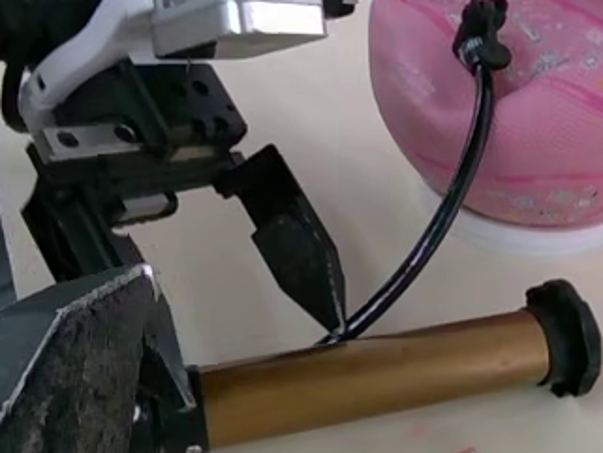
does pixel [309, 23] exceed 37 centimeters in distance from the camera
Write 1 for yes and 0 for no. 0
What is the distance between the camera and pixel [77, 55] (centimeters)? Relative to the camera, pixel [77, 55] sits at a depth of 23 centimeters.
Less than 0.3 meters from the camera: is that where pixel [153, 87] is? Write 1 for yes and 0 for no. 1
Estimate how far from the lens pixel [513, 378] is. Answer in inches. Pixel [513, 378] has a depth from the camera of 10 inches.
